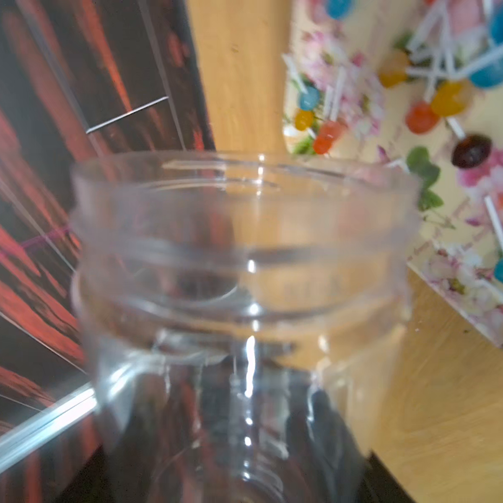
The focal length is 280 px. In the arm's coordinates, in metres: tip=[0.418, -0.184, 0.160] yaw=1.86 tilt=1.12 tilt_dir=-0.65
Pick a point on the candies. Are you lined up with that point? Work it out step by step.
Candies: pixel (467, 100)
Going straight down, the gripper lands at: (490, 224)
Gap right in the image ≈ -0.041 m
Gap up in the image ≈ 0.037 m
Image right, in the arm's axes = (cos(yaw), sin(yaw)) = (cos(1.86), sin(1.86)) = (-0.285, 0.958)
Image up, in the arm's axes = (-sin(yaw), cos(yaw)) = (-0.958, -0.285)
Move = gap right * image right + gap up * image up = -0.041 * (-0.285, 0.958) + 0.037 * (-0.958, -0.285) = (-0.024, -0.050) m
Goal = tip + move = (0.418, -0.184) + (-0.024, -0.050) = (0.394, -0.234) m
Length of the move = sqrt((-0.024)^2 + (-0.050)^2) = 0.055 m
Lined up (within 0.02 m)? 0.055 >= 0.02, so no
